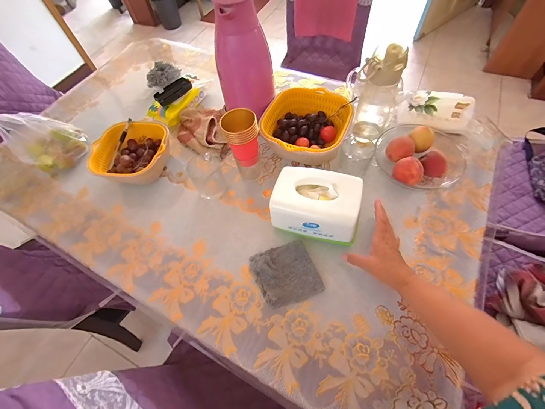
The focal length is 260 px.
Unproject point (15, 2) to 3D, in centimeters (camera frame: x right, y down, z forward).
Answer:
(-164.7, -129.3, 166.8)

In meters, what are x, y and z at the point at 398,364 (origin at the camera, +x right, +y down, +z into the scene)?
(0.210, 0.267, 0.433)

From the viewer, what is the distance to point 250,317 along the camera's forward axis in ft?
1.609

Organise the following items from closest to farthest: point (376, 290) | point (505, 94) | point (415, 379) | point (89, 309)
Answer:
point (415, 379), point (376, 290), point (89, 309), point (505, 94)

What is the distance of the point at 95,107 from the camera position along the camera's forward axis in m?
0.852

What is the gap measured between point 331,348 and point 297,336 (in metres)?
0.061

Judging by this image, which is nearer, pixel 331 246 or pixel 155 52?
pixel 331 246

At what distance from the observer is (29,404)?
33.5 centimetres

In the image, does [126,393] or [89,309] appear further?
[89,309]

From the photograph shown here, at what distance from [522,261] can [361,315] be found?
665 mm

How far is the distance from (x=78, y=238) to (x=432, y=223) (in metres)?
0.785

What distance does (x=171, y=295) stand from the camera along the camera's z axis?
522 millimetres

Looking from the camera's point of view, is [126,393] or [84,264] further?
[84,264]

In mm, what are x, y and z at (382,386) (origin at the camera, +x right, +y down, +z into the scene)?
(174, 289, 415)

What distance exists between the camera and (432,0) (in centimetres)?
199.7

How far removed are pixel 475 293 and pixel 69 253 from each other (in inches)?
32.99

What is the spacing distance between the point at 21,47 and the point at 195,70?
1751mm

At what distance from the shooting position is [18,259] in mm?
787

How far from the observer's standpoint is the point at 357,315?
18.76 inches

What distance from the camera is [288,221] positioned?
0.514 meters

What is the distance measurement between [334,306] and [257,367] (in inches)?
6.81

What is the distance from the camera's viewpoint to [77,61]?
206.6 centimetres

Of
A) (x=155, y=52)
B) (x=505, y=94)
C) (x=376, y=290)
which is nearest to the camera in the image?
(x=376, y=290)
